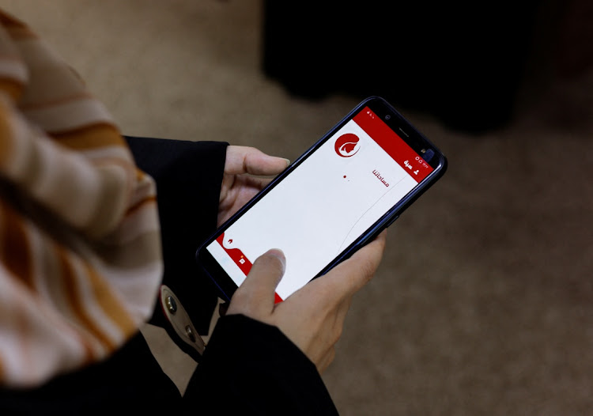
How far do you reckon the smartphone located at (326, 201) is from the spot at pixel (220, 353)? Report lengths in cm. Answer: Around 12.7 cm.
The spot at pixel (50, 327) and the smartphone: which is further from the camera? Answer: The smartphone is farther.
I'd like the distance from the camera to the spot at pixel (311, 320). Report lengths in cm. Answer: It's roughly 32.7 cm from the lens.
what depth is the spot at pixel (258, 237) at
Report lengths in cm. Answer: Looks like 40.5 cm.
